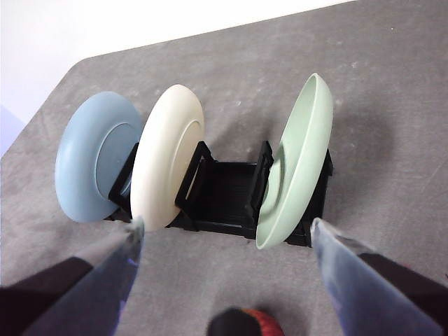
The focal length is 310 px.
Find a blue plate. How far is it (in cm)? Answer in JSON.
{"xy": [87, 158], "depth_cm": 41.8}
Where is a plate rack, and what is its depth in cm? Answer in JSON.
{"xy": [231, 195], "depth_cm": 47.2}
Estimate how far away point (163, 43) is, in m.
0.850
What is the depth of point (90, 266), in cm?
8.9
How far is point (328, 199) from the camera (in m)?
0.413
